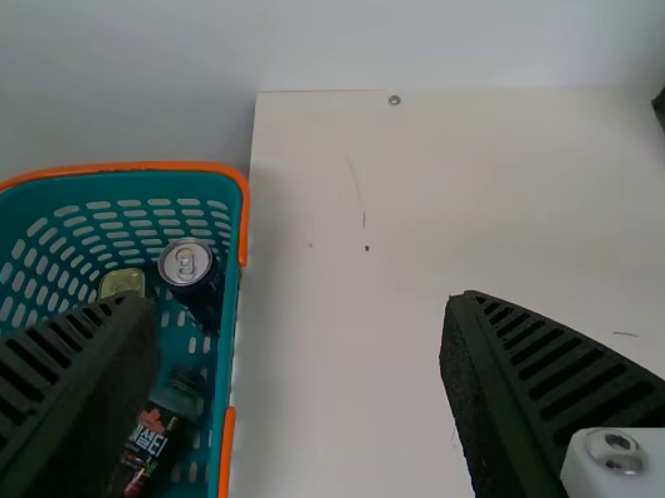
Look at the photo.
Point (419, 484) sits 40 cm from the camera.
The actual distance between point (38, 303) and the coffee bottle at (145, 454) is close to 20 cm.
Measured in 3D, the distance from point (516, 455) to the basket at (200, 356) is 57 cm.
